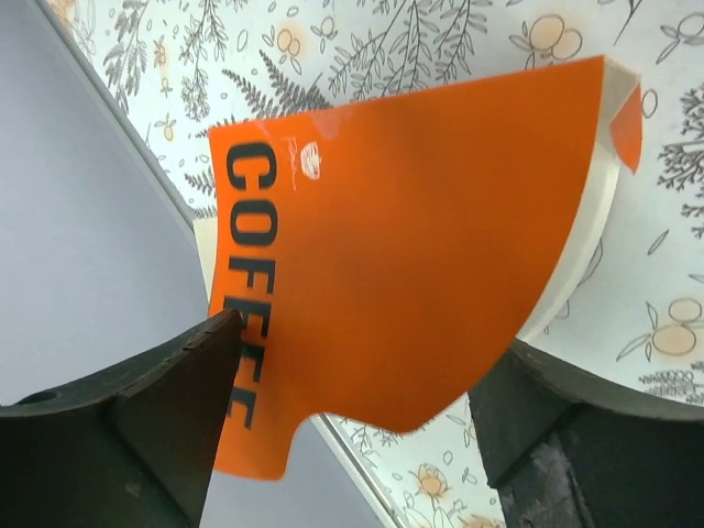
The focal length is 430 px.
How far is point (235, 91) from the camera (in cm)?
21.4
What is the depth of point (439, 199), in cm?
10.7
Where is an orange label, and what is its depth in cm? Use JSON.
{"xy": [394, 228], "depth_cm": 11.5}
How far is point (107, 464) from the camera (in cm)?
6.9
